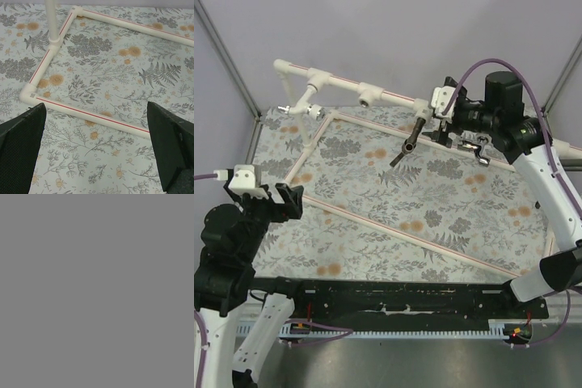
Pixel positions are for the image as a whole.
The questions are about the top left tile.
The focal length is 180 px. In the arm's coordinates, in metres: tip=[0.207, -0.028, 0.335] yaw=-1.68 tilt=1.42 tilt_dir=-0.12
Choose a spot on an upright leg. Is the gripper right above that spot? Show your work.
Upright leg: at (49, 3)
Where the gripper would land: (86, 163)
Gap right in the picture: about -0.109 m
Gap up in the picture: about 0.339 m
Picture right, in the arm's axes = (cos(yaw), sin(yaw)) = (cos(-1.68), sin(-1.68)) = (-0.109, -0.994)
Picture up, in the arm's axes = (-sin(yaw), cos(yaw)) = (0.994, -0.109)
Move = gap right * picture right + gap up * picture up = -0.109 * (-0.109, -0.994) + 0.339 * (0.994, -0.109) = (0.349, 0.071) m
New position = tip + move = (0.207, -0.028) + (0.349, 0.071) = (0.556, 0.043) m
Distance to move = sqrt(0.349^2 + 0.071^2) = 0.356 m
Lined up (within 0.02 m)? 0.356 >= 0.02, so no
